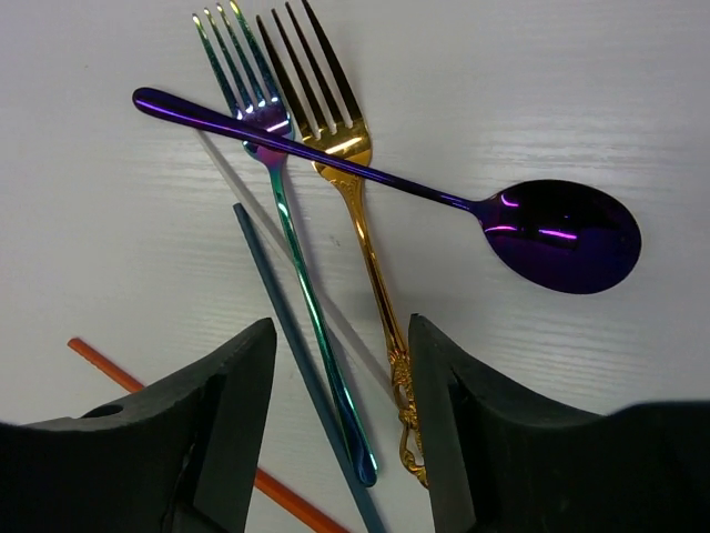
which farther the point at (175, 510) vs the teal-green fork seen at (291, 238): the teal-green fork seen at (291, 238)
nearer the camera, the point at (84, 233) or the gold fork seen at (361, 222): the gold fork seen at (361, 222)
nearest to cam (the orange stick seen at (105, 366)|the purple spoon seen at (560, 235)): the purple spoon
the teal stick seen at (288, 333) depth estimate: 0.198 meters
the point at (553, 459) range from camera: 0.045 meters
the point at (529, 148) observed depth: 0.167 meters
